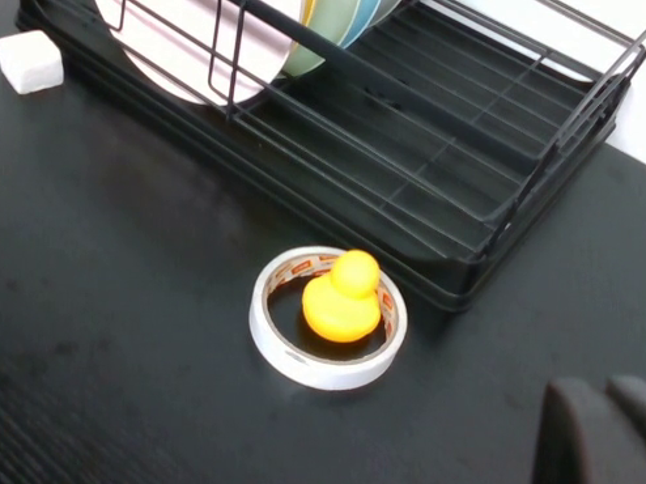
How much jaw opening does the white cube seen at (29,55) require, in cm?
About 4.2 centimetres.

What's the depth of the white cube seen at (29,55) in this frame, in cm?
56.9 centimetres, roughly.

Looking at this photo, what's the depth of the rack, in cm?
I'd say 41.8 centimetres.

